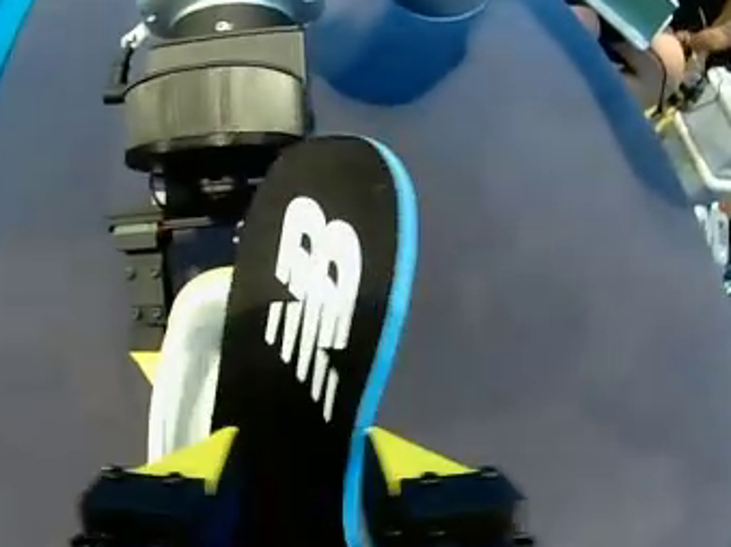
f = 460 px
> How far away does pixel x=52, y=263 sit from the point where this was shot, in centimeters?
25.2 cm
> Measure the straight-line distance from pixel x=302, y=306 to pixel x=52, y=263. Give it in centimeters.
23.5 cm
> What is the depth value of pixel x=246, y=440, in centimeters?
11.8 cm
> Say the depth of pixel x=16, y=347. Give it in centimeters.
22.7 cm
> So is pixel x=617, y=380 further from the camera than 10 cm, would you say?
Yes
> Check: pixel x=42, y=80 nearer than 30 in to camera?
Yes
